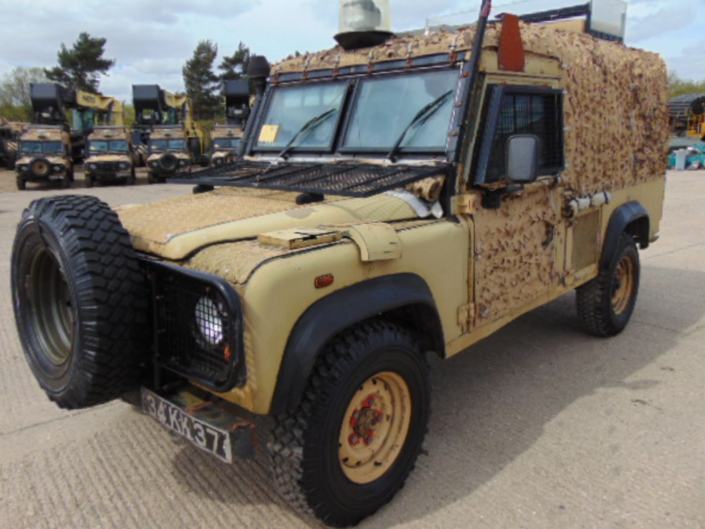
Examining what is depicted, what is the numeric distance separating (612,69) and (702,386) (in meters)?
2.46

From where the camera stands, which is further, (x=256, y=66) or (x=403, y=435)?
(x=256, y=66)

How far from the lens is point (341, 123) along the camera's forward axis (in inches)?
153

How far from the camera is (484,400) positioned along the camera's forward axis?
13.1 ft

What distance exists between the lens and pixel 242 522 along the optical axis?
2.80m

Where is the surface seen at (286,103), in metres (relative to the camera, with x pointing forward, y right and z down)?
(4.32, -0.48, -1.17)

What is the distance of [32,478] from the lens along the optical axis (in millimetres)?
3155

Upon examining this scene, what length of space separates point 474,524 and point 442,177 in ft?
5.73

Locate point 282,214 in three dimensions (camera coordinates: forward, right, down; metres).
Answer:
(2.99, -0.35, -0.25)

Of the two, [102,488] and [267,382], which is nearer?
[267,382]

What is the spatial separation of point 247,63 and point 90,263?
8.77 feet

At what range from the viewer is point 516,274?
3735 millimetres

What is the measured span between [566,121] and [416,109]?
1.21 metres

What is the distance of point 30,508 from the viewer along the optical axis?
290cm

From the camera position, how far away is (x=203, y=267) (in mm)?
2423

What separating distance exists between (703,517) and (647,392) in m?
1.38

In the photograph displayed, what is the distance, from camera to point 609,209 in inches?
190

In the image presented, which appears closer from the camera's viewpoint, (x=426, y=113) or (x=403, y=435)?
(x=403, y=435)

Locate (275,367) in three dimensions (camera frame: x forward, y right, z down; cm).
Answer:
(230, -30, 40)

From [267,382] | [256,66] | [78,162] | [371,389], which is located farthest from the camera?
[78,162]

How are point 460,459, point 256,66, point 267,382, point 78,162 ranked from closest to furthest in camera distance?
point 267,382
point 460,459
point 256,66
point 78,162

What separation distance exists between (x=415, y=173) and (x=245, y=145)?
1722 mm

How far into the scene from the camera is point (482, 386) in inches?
166
